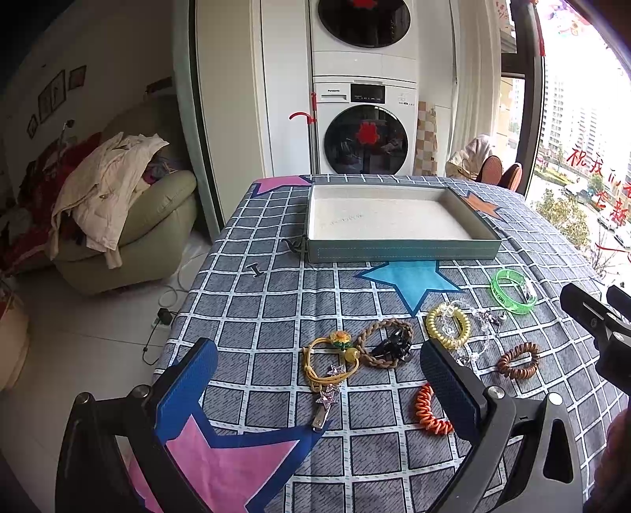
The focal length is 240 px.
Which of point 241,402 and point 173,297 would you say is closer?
point 241,402

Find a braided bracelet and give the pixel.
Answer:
[362, 354]

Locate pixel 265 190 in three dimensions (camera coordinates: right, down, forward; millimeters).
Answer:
(-123, -185, 534)

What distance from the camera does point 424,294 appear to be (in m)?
0.263

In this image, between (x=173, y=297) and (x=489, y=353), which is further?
(x=173, y=297)

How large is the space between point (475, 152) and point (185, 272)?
1600 mm

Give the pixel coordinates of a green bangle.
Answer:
[512, 291]

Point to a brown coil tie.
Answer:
(518, 359)

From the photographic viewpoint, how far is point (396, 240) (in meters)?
0.288

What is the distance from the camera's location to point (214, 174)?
105.1 centimetres

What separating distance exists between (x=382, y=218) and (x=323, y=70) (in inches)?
43.94

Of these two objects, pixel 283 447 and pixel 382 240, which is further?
pixel 382 240

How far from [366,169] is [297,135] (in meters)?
0.453

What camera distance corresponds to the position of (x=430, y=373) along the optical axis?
0.094 m

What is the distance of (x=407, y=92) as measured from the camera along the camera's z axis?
3.373ft

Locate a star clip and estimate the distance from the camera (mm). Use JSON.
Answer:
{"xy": [325, 402], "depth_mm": 170}

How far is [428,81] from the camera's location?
107.9cm

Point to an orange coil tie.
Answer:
(426, 412)

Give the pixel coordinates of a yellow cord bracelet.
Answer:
(327, 362)

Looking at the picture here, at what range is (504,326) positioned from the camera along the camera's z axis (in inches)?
8.43

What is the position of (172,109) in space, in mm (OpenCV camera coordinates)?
(-767, -839, 899)

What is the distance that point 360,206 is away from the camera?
1.432 ft

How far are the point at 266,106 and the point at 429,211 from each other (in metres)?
1.142
